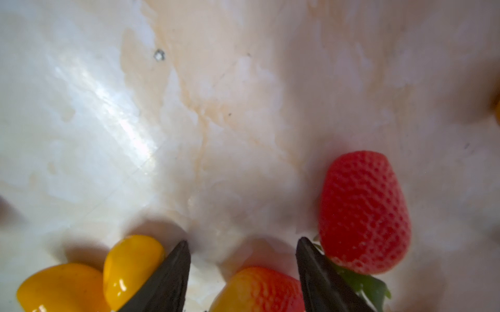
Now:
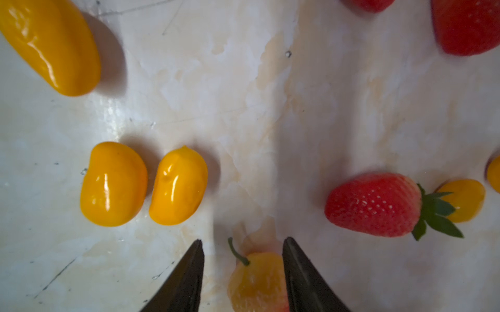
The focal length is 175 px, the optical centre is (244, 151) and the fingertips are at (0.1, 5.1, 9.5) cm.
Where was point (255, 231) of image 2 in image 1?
[238, 258]
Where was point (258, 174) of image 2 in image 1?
[218, 210]
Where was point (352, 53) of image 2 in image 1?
out of view
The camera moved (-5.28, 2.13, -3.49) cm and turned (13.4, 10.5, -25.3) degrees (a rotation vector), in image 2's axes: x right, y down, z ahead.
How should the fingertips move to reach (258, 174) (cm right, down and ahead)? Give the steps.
In image 1: (218, 210)
Lens distortion: small
With the camera's turn undone = (218, 210) rotated by (-13.4, -10.5, 25.3) degrees = (143, 236)
Parallax in x = 143 − 258 = -115 px
Pixels from centre = 143 − 244 = -101 px
Depth = (focal length × move right − pixels from centre × move ahead) / parallax = (175 × (-5.28) − (-101) × (-3.49)) / (-115) = (-924 − 352.49) / (-115) = -1276.49 / (-115) = 11.1 cm
Right of the camera = (x − centre x) × depth / focal length = (258 − 244) × 11.1 / 175 = 0.9 cm
Down from the camera = (y − centre y) × depth / focal length = (174 − 151) × 11.1 / 175 = 1.5 cm
From the fingertips = (right, down, depth) − fingertips = (0.9, 1.5, 11.1) − (0.1, 5.1, 9.5) = (0.8, -3.6, 1.6) cm
Between the fingers? no
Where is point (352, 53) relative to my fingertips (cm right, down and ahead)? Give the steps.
In image 1: out of view, so can't triangulate
Depth by eye ≈ 10.6 cm
Right of the camera ≈ 6.6 cm
Down from the camera ≈ -5.5 cm
From the fingertips = (right, down, depth) − fingertips = (6.6, -5.5, 10.6) − (0.1, 5.1, 9.5) = (6.5, -10.6, 1.1) cm
Between the fingers? no
